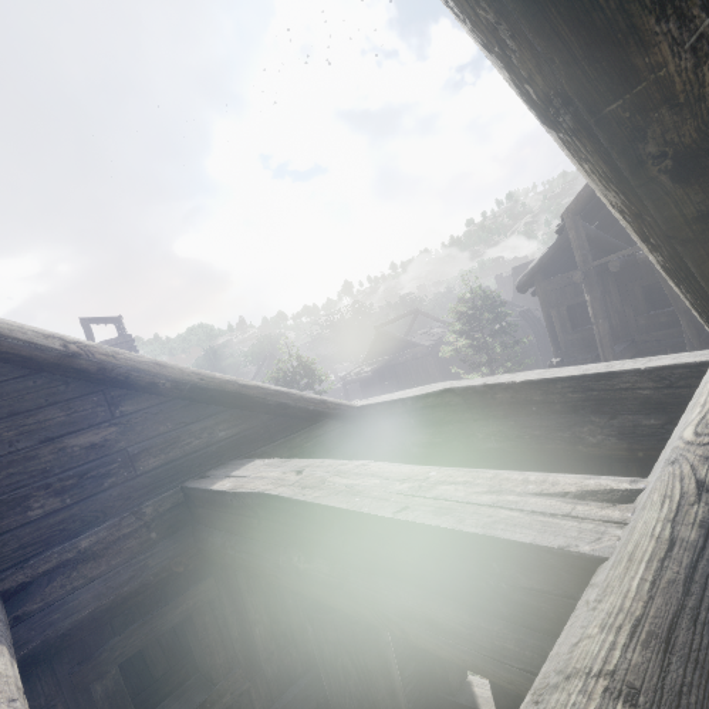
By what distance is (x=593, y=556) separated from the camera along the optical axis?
1.49 meters

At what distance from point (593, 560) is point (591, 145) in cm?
130

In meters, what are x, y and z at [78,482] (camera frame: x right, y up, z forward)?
(-2.47, -1.16, 4.09)

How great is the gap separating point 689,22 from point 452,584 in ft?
6.83

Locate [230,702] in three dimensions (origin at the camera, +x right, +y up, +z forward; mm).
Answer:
(-1302, -3693, 4630)

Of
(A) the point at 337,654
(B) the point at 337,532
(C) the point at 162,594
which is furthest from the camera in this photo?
(C) the point at 162,594

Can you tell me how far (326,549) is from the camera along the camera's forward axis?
2767 millimetres

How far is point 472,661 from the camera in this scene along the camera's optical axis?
197 centimetres

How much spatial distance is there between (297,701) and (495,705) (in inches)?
109

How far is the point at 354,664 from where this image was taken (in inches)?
119

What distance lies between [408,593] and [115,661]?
10.7 feet

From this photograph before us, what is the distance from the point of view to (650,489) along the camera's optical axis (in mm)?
1739

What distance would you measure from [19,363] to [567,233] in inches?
535

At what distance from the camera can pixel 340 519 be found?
102 inches

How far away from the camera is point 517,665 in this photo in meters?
1.77

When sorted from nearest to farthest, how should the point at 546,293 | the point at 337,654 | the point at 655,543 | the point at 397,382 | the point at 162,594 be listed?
the point at 655,543 → the point at 337,654 → the point at 162,594 → the point at 546,293 → the point at 397,382

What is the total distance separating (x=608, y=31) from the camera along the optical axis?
3.15 feet

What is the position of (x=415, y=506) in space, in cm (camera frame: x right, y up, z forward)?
(32, -79, 231)

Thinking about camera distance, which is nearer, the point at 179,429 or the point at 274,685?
the point at 179,429

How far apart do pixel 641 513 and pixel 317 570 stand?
194cm

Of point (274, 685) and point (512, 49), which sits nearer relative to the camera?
point (512, 49)

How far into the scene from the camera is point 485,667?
1915 millimetres

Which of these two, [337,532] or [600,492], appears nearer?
[600,492]
